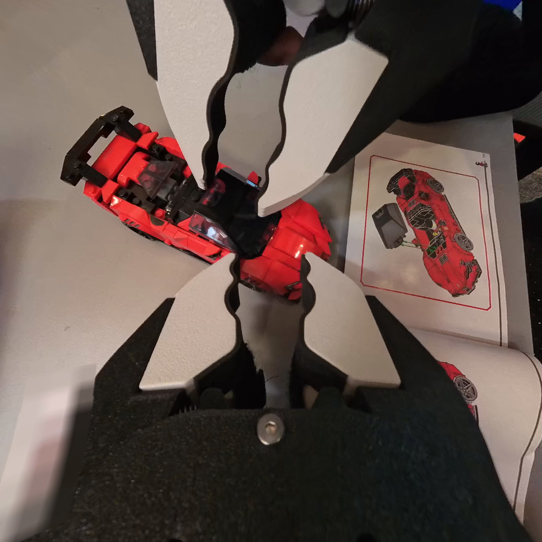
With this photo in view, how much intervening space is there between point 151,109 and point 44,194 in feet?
0.372

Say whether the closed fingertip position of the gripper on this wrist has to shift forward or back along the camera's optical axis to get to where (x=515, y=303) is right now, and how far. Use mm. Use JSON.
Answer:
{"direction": "forward", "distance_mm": 34}

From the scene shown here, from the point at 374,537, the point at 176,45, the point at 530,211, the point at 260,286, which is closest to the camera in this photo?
the point at 374,537

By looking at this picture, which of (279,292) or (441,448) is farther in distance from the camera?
(279,292)

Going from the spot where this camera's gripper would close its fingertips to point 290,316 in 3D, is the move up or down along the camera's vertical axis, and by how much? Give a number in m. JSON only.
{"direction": "down", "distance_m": 0.042}

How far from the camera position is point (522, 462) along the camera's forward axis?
13.8cm

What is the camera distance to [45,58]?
0.686 feet

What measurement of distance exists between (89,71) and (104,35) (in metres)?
0.046

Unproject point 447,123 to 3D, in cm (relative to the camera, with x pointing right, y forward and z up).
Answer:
(17.1, 22.0, 14.3)

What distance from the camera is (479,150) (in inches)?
8.43

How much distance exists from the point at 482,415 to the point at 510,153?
23.6 cm

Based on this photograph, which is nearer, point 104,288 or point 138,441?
point 138,441

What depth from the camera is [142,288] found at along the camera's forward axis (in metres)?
0.166

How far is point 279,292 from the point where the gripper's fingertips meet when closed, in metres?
0.026

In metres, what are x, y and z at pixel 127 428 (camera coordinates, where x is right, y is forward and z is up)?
(-0.034, 0.054, -0.037)

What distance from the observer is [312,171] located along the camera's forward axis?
100mm

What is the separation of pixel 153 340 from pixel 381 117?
10.7 cm

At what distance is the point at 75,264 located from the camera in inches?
6.56

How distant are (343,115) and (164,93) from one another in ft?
0.232

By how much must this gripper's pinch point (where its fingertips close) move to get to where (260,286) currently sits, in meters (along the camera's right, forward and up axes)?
(-0.007, 0.008, -0.019)

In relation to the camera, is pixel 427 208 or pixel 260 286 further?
pixel 427 208

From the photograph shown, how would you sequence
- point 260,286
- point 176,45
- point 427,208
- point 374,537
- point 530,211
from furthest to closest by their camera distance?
1. point 530,211
2. point 427,208
3. point 260,286
4. point 176,45
5. point 374,537

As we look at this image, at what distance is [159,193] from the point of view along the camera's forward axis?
15.4 centimetres

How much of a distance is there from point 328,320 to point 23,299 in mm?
207

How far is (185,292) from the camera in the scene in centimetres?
9.7

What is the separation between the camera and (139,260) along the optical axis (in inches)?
6.71

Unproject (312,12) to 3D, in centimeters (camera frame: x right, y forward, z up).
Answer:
(1.5, 8.3, 9.4)
